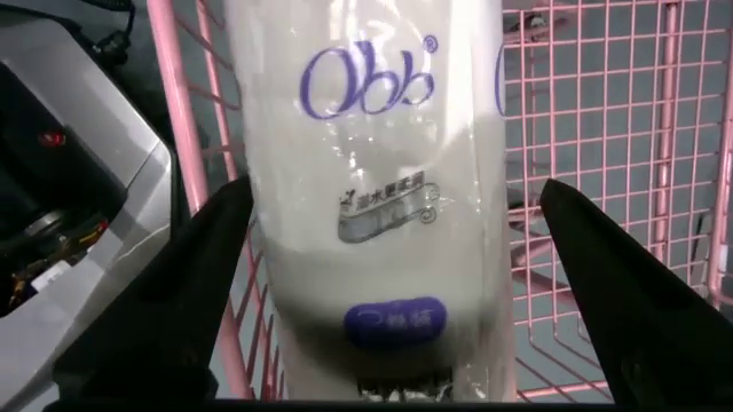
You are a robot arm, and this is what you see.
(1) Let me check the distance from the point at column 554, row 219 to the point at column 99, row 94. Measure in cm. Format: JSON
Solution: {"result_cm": 61}
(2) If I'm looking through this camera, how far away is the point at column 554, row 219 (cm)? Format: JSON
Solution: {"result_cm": 12}
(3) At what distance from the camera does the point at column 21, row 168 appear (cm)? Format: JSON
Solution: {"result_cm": 57}
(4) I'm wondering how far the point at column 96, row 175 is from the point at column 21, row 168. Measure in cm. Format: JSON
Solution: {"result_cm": 13}
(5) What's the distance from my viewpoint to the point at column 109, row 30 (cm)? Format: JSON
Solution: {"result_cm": 56}
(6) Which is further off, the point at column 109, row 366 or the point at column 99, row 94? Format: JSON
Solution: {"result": "point at column 99, row 94"}
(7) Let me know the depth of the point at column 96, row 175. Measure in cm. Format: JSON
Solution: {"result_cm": 55}
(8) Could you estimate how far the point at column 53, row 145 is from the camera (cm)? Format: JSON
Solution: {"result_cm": 54}
